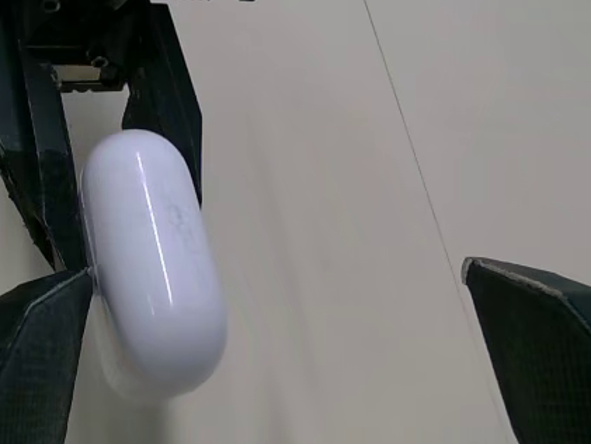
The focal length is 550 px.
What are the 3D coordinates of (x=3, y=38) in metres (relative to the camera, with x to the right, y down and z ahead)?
(-0.070, -0.044, 0.125)

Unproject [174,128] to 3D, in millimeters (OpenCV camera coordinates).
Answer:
(-31, -24, 139)

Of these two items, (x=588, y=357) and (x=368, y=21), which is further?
(x=368, y=21)

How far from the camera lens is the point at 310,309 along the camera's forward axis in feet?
0.889

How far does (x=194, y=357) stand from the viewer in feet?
0.299

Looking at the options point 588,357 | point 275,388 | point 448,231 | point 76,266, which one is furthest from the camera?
point 448,231

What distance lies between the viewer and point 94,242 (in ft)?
0.323

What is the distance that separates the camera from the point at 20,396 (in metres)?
0.065

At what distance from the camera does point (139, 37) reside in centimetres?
14.6

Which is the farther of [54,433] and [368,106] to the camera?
[368,106]

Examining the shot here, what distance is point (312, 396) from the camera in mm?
249

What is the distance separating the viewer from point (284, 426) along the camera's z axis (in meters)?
0.236

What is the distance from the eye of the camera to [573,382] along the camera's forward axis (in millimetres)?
74

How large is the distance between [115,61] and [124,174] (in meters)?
0.053

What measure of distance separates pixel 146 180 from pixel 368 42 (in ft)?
1.138

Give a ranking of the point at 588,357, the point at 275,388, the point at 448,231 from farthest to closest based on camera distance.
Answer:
1. the point at 448,231
2. the point at 275,388
3. the point at 588,357

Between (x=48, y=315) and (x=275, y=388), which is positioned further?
(x=275, y=388)

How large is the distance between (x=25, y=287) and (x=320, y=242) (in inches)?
8.70

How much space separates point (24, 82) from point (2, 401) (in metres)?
0.086

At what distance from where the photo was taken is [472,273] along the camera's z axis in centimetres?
10.3

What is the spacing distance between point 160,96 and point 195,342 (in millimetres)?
74

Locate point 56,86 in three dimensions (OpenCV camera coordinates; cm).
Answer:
(-5.7, -3.3, 12.7)

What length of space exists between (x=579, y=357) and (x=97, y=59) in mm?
124
